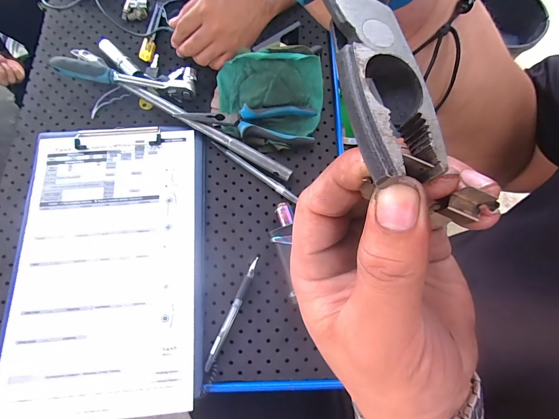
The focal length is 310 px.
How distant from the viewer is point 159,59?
0.481m

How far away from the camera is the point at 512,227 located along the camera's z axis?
0.205 meters

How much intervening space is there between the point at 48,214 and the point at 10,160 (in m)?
0.111

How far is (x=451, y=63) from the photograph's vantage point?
174 mm

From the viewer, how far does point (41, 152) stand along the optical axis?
43.1 cm

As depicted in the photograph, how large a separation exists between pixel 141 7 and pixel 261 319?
1.700ft

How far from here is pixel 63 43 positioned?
0.492 meters

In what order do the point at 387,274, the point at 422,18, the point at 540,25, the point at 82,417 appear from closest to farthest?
1. the point at 387,274
2. the point at 422,18
3. the point at 82,417
4. the point at 540,25

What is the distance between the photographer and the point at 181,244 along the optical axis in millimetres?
393

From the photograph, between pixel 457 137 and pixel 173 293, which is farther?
pixel 173 293

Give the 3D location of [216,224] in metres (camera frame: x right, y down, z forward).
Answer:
(-0.083, 0.020, 0.406)

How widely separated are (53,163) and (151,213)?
15.7 centimetres

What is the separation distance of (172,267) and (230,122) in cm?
20.6

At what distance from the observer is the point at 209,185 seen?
42.2cm

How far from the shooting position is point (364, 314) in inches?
4.12

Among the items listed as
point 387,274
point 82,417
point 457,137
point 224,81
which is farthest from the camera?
point 224,81

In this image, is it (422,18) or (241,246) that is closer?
(422,18)

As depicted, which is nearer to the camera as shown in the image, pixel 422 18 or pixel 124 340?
pixel 422 18

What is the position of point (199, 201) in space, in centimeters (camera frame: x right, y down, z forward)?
(-10.6, -1.1, 41.2)

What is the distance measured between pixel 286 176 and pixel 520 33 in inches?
27.58

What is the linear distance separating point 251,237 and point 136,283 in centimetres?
15.0

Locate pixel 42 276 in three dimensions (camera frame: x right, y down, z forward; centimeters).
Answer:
(-28.7, 8.2, 37.9)

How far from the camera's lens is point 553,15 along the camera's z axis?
5.251 ft
